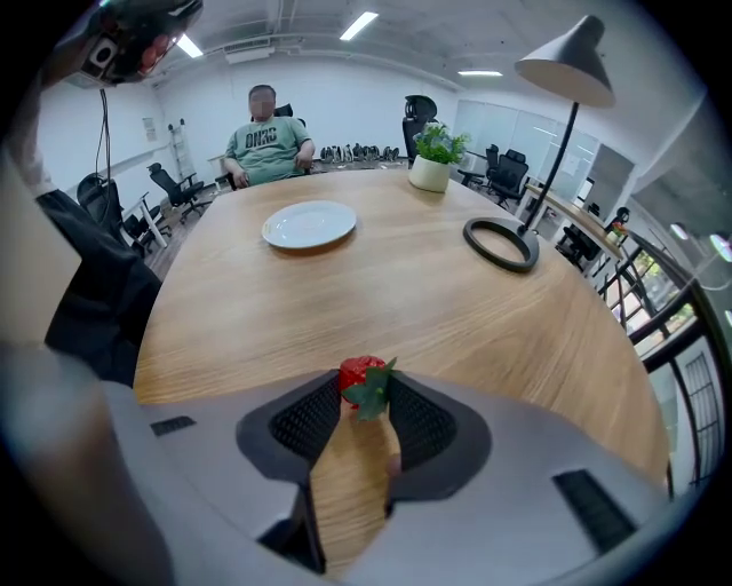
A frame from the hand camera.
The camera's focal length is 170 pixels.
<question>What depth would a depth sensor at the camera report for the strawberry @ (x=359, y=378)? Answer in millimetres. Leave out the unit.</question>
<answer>102</answer>
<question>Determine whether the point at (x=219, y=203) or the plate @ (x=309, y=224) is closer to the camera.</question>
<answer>plate @ (x=309, y=224)</answer>
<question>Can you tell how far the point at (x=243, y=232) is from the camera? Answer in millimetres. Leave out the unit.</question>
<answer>252</answer>
